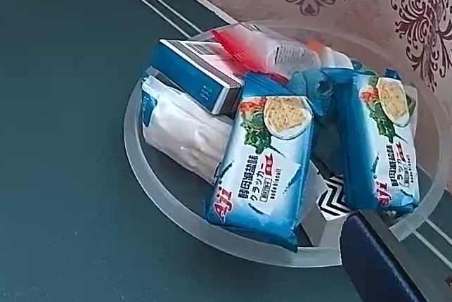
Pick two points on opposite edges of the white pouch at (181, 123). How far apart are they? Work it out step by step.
Physical size ~ 3.9 cm
Endpoints: (164, 154), (195, 101)
Size in the image = sqrt((195 - 164)**2 + (154 - 101)**2) = 61 px
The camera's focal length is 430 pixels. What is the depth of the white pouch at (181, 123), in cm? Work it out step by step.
Depth = focal length * physical size / size in the image = 430 * 3.9 / 61 = 27.5 cm
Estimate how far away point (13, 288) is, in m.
0.232
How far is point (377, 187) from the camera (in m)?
0.204
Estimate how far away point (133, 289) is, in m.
0.230
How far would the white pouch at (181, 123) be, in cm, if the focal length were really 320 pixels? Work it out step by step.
Depth = focal length * physical size / size in the image = 320 * 3.9 / 61 = 20.5 cm
